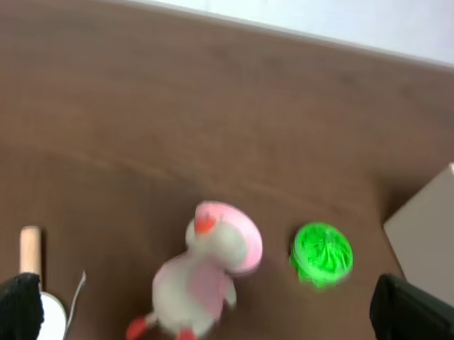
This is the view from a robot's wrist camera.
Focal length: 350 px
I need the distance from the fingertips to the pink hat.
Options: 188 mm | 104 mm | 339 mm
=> 188 mm
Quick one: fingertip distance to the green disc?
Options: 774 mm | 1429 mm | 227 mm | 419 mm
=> 227 mm
